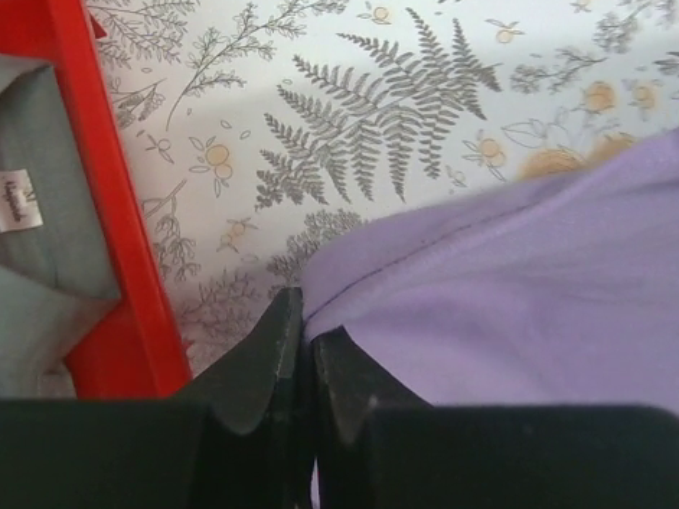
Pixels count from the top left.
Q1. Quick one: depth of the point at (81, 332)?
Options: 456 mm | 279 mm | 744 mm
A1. 279 mm

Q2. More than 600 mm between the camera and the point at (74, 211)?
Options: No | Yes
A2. No

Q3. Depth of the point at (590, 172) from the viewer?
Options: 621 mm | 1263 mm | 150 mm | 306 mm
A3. 306 mm

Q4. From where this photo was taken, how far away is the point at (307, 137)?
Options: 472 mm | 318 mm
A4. 318 mm

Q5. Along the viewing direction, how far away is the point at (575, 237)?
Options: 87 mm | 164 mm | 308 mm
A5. 308 mm

